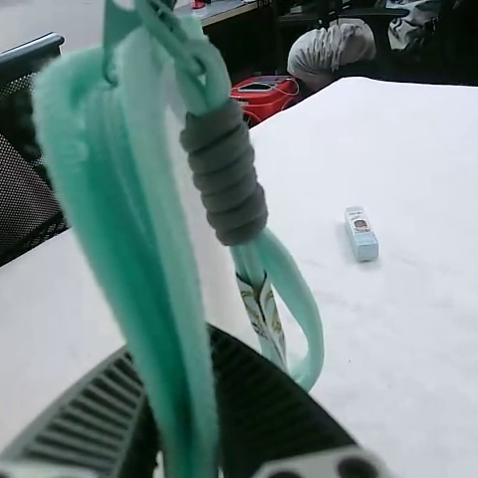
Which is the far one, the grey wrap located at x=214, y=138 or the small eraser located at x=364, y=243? small eraser
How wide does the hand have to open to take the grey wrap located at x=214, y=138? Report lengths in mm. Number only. 15
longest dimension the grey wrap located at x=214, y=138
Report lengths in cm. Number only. 3.5
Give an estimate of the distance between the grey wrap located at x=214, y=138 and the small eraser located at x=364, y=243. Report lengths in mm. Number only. 229
